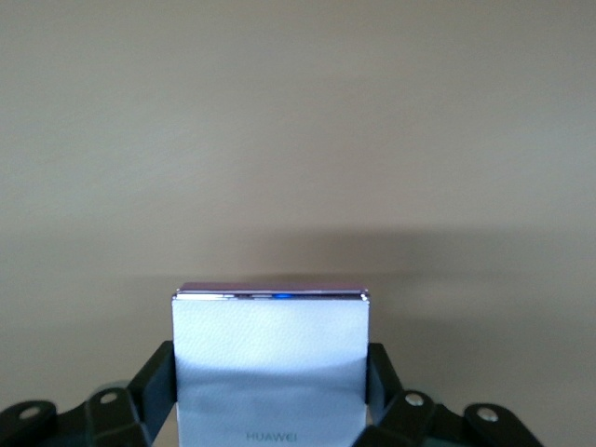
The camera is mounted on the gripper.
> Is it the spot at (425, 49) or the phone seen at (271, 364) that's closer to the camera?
the phone seen at (271, 364)
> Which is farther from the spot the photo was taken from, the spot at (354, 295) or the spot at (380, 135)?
the spot at (380, 135)
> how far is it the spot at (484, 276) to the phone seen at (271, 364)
0.143 meters
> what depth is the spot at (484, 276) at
0.212 meters
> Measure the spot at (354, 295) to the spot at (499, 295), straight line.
0.125 meters
